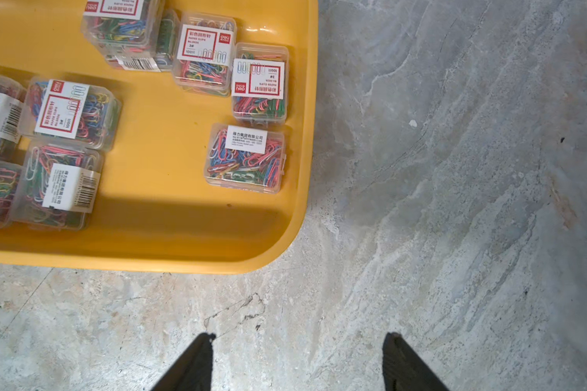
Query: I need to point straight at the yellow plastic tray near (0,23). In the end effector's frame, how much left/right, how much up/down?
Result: The in-plane displacement from the gripper axis to the yellow plastic tray near (0,23) amounts to 0.298 metres to the left and 0.119 metres up.
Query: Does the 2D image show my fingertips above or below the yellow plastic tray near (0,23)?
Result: The fingertips appear below the yellow plastic tray near (0,23) in the 2D image.
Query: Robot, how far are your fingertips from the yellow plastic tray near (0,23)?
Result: The straight-line distance between the gripper tips and the yellow plastic tray near (0,23) is 0.403 metres.
